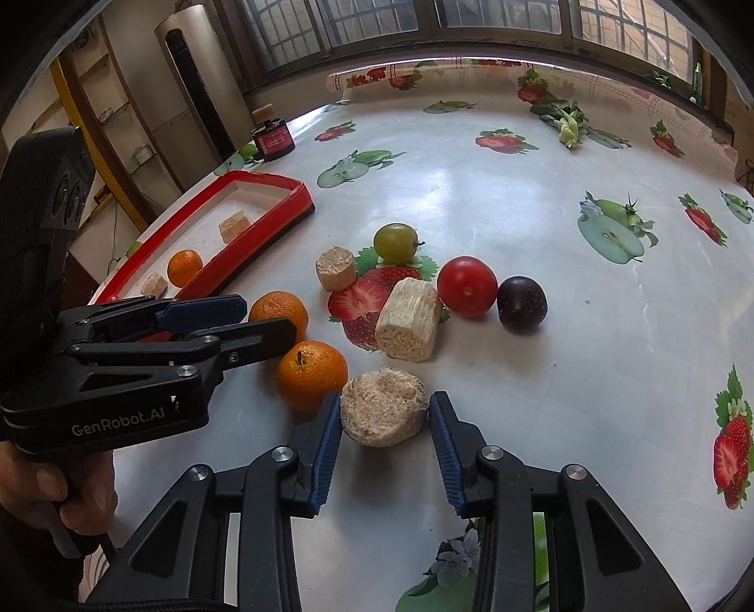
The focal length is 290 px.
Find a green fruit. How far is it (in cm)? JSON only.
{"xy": [396, 241], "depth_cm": 17.1}
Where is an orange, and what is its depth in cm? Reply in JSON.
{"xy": [312, 368], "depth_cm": 12.3}
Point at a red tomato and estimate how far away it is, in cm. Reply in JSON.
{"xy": [467, 283], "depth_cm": 13.3}
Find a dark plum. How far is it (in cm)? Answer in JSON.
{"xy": [522, 302], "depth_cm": 12.8}
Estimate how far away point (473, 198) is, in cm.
21.2
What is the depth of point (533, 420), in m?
0.115
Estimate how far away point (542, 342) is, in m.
0.135
